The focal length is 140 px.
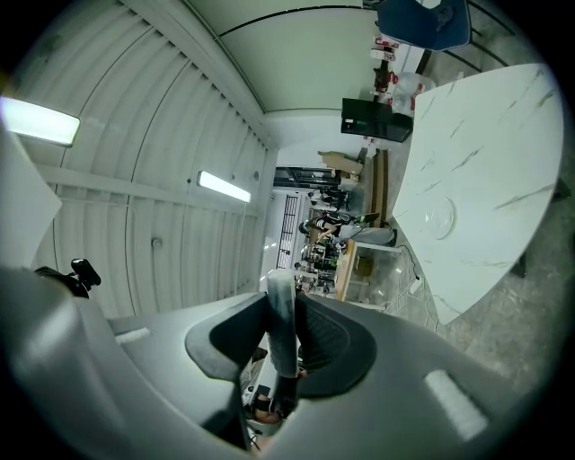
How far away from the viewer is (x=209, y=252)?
228.8cm

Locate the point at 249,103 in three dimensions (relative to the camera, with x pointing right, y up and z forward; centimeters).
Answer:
(-67.6, 242.4, 203.9)

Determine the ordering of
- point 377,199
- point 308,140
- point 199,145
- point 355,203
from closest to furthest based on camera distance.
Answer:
point 199,145 < point 377,199 < point 308,140 < point 355,203

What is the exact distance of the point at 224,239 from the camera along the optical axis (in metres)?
2.627

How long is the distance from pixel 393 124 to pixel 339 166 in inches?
102.44

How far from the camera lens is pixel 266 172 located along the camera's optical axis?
3.744m

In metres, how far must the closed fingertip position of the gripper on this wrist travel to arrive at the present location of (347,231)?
2.167

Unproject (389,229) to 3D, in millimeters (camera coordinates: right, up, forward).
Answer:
(1752, -15, 1933)

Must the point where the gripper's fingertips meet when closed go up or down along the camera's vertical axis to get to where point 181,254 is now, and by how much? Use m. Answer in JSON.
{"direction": "down", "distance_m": 0.332}

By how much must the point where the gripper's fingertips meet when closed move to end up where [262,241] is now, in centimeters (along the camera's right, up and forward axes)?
(-60.5, -30.6, 372.5)

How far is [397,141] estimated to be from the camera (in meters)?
1.667

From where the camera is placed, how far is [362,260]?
2856 mm

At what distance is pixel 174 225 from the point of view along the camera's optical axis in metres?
1.548

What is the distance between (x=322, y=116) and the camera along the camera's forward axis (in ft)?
7.268

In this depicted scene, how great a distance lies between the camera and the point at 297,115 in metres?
2.339

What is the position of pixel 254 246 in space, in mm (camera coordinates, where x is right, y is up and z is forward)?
(-846, -515, 3818)

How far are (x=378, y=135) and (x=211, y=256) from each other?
142.28 inches

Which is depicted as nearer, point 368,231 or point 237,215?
point 368,231

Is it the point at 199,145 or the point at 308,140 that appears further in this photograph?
the point at 308,140

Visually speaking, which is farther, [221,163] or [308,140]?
[308,140]

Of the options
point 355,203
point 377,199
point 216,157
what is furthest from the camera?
point 355,203

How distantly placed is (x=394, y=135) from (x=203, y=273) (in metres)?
4.011

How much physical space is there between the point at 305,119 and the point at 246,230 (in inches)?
115.67

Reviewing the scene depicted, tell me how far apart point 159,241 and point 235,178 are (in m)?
1.866

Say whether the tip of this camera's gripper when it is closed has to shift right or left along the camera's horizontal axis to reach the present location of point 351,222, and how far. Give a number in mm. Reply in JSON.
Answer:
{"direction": "right", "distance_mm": 1109}

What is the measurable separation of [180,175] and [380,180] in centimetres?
369.4

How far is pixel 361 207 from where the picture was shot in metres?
3.322
